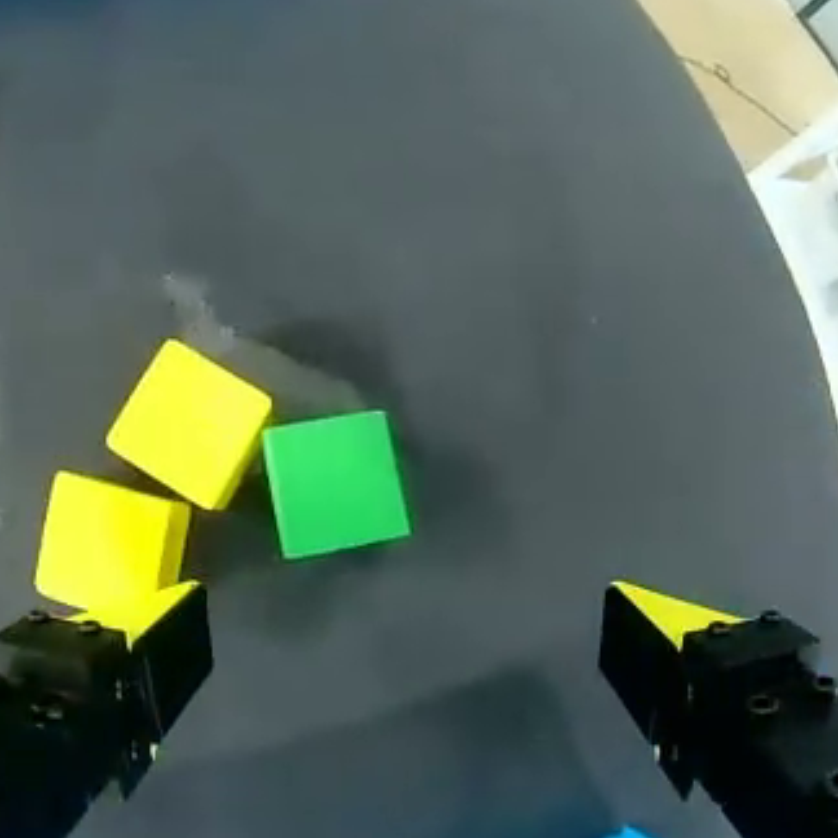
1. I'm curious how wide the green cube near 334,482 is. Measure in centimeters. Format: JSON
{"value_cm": 2.9}
